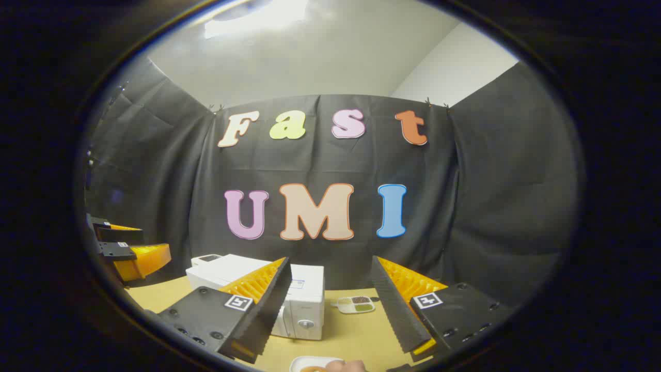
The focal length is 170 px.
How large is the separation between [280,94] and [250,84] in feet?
1.518

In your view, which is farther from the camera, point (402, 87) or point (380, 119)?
point (402, 87)

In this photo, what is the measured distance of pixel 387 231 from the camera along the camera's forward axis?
778 millimetres

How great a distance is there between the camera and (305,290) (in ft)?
1.199

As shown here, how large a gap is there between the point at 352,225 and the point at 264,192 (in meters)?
0.478

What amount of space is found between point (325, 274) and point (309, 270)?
280 millimetres

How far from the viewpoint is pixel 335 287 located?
731 millimetres

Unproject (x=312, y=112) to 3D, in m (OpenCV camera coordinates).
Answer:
(-0.113, -0.505, 0.862)

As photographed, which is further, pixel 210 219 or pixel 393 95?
pixel 393 95

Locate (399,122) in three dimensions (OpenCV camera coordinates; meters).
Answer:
(0.409, -0.452, 0.861)

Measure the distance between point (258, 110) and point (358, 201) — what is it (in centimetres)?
87.4

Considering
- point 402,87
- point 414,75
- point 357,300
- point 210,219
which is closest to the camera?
point 357,300

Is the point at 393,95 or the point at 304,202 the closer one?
the point at 304,202

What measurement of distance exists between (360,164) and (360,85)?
1673 millimetres

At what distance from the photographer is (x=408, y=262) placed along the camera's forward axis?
2.489 ft

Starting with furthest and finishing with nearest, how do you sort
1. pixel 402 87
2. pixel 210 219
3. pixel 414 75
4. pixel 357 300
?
pixel 402 87, pixel 414 75, pixel 210 219, pixel 357 300

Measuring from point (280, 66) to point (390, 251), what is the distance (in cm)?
219.6

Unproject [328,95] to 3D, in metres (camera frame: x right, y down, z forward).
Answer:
(-0.022, -0.666, 0.892)

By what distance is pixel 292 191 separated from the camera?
79.2cm

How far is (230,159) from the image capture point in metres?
0.827

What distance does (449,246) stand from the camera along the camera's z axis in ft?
2.544

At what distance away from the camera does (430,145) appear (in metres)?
0.846

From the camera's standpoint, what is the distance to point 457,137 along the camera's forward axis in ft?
2.666
